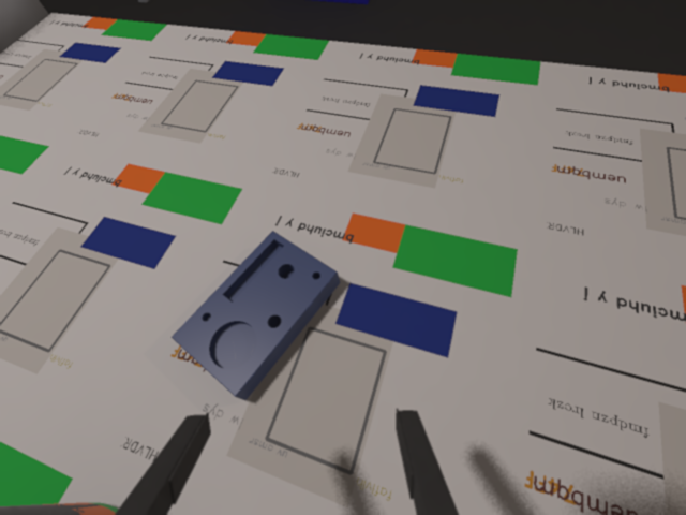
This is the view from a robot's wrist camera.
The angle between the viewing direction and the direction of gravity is 29°.
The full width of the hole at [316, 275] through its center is 0.6 centimetres.
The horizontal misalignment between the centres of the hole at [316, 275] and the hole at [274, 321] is 4.0 centimetres.
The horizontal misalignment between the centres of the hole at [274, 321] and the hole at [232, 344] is 2.8 centimetres.
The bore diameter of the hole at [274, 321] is 0.9 centimetres.
